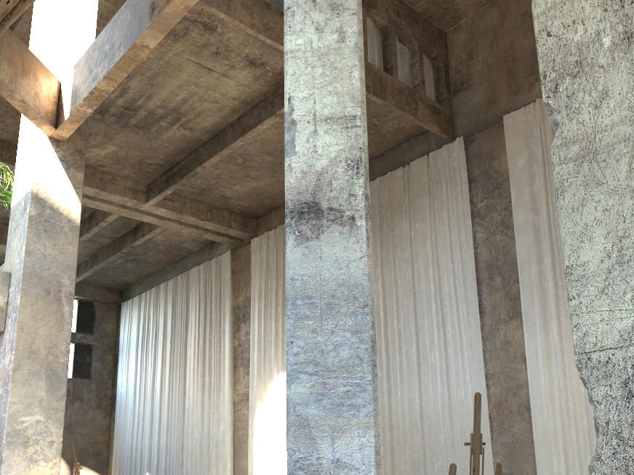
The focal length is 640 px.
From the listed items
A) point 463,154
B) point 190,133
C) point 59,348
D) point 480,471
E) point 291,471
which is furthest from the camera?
point 190,133

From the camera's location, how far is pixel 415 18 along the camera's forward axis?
575 inches

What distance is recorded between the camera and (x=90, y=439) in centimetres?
2344

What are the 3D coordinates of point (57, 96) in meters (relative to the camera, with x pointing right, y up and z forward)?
(-3.11, 1.67, 7.95)

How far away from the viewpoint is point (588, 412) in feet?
33.9

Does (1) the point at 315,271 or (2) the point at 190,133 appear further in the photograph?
(2) the point at 190,133

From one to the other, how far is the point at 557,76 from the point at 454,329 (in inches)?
422

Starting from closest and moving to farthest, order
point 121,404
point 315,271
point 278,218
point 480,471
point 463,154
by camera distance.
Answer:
point 315,271
point 480,471
point 463,154
point 278,218
point 121,404

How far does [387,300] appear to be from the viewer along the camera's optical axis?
1453 cm

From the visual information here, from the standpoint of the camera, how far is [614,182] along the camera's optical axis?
7.61ft

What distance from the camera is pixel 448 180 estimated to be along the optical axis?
14.0 m

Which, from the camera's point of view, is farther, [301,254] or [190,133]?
[190,133]

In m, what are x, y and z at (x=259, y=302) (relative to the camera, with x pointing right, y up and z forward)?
(-1.65, -1.86, 18.21)

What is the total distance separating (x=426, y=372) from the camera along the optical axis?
13130mm

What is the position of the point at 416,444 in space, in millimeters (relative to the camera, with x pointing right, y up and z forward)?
(2077, -4278, 12851)

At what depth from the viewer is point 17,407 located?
6.71 meters

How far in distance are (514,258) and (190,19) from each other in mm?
7345

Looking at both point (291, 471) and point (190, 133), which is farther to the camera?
point (190, 133)

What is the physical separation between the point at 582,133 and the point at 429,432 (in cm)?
1116

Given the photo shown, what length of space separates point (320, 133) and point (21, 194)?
6367 millimetres

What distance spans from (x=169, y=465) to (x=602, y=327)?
19886 mm

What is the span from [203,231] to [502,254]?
31.0ft

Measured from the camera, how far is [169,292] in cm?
2251
